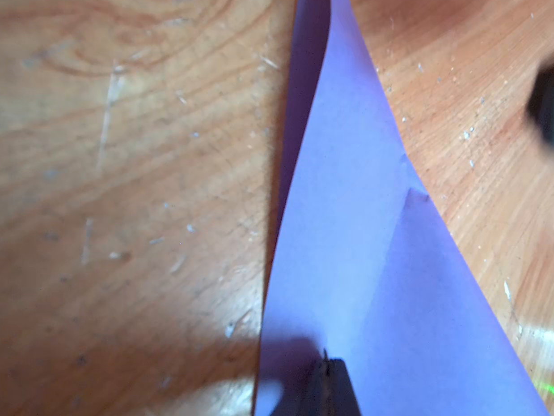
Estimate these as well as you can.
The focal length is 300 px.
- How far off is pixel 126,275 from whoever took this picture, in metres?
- I'd say 0.072 m.
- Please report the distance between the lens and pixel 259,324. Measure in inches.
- Looks like 3.4 in.
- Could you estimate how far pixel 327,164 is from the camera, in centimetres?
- About 9.6 cm.
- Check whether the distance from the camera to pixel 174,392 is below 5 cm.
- no
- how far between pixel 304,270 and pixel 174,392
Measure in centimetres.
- 4.3 cm or so.
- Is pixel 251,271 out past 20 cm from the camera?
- no
